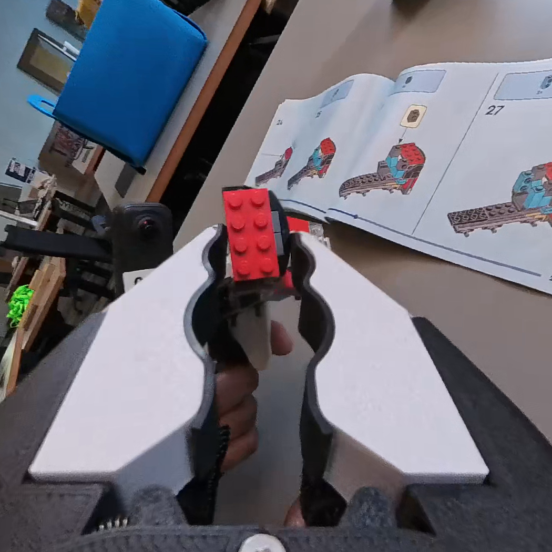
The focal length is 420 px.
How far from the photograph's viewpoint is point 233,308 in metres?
0.239

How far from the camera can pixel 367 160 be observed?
1.023 ft

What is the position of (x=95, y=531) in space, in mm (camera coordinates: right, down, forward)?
(-25, 35, 57)

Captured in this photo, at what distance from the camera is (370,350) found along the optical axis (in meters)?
0.087

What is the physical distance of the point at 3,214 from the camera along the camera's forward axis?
3699 millimetres

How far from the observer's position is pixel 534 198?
22.4cm

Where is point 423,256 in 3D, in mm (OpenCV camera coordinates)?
(92, -12, 268)

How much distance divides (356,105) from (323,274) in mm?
287

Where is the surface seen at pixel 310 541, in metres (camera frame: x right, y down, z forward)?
(0.004, 0.033, 0.053)

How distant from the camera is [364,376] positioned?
0.267 feet

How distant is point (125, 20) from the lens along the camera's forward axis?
103.7cm

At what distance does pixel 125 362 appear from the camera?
81 mm

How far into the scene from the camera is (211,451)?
0.253 ft
